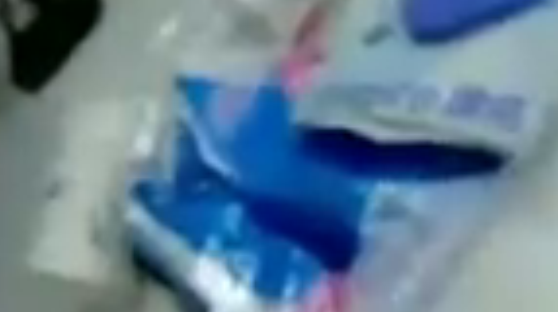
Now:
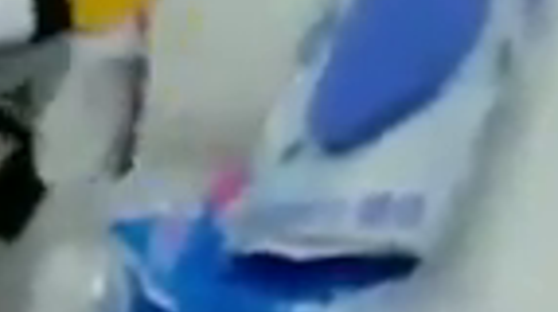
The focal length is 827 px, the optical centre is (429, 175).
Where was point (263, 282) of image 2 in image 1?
[333, 160]
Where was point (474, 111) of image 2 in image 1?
out of view
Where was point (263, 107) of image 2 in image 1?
out of view
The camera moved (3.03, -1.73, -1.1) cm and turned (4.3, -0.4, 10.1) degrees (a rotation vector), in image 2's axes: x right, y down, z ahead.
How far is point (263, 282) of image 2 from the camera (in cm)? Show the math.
In image 1: (333, 160)
Lens distortion: small
With the camera's turn undone = (333, 160) rotated by (-4.3, 0.4, -10.1) degrees = (343, 238)
Disparity in x = 343 - 263 = 80 px
Pixels from centre = 343 - 429 = -86 px
Depth = (focal length * move right - pixels from centre * move ahead) / disparity = (827 * 3.03 - (-86) * (-1.1)) / 80 = (2505.81 - 94.6) / 80 = 2411.21 / 80 = 30.1 cm
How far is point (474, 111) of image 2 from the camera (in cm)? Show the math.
In image 1: out of view, so can't triangulate
Depth: about 28.5 cm
